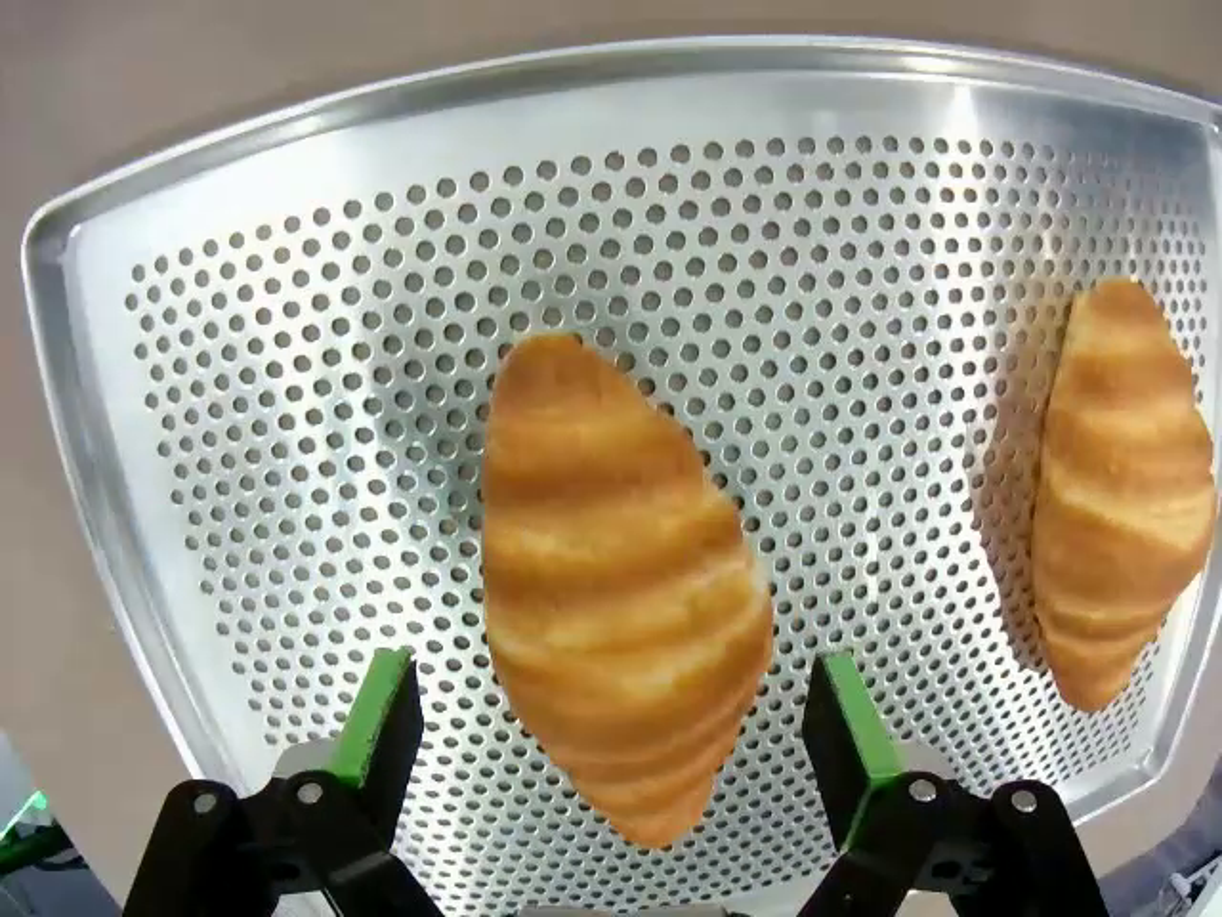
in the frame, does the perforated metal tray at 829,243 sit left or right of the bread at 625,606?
right
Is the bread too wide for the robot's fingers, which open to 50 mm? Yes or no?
yes
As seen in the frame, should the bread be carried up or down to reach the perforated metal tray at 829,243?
up
